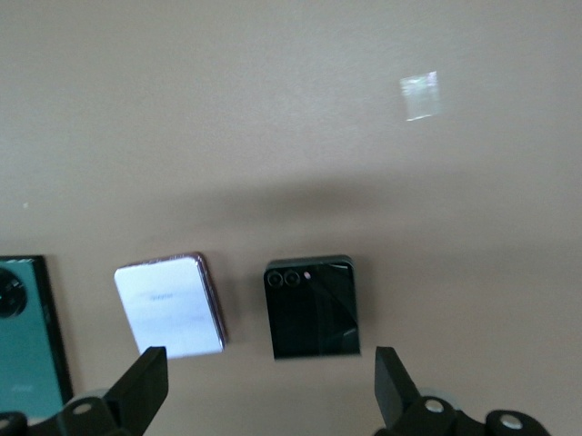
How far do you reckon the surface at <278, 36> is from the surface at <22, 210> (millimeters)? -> 253 millimeters.
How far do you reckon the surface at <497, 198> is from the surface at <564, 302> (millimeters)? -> 103 millimeters.
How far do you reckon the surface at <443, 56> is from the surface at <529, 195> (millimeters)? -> 121 millimeters.
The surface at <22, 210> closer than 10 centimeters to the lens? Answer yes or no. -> No.
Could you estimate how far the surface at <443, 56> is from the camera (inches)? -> 9.6 inches.
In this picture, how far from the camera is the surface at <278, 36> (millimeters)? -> 249 millimeters.
